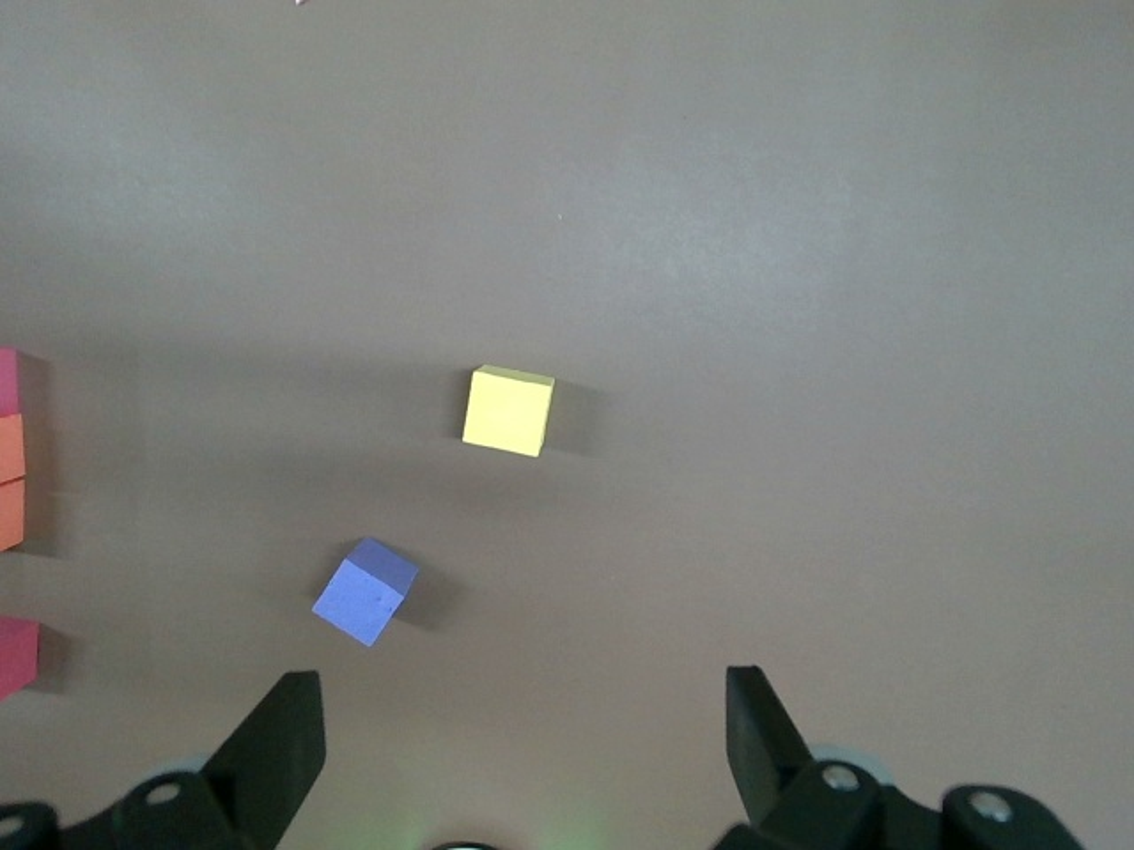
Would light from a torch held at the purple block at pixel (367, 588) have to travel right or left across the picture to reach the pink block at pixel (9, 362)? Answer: left
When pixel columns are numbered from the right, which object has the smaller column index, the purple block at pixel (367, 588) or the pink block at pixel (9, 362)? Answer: the purple block
